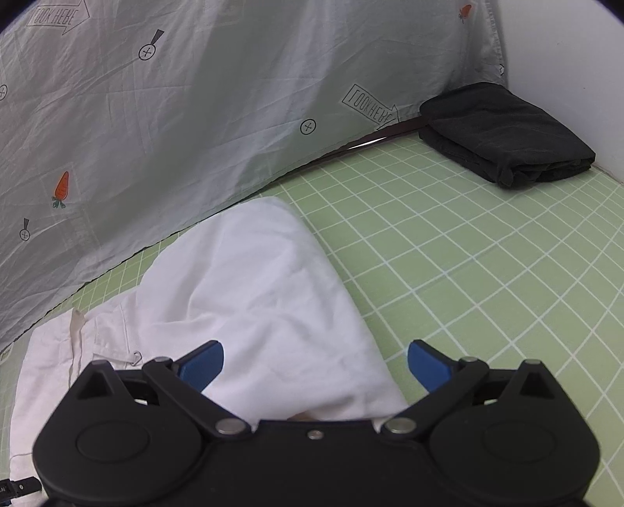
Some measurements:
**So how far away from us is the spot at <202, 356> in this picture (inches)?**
Roughly 4.2 in.

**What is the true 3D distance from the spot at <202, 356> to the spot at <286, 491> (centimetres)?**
About 7.8 cm, straight-line.

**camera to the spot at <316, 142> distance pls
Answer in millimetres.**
Around 439 mm.

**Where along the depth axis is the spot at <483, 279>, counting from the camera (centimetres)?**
It's 23.7 cm away.

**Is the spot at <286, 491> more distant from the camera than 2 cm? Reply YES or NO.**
YES.

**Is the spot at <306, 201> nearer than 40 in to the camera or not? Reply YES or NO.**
YES.

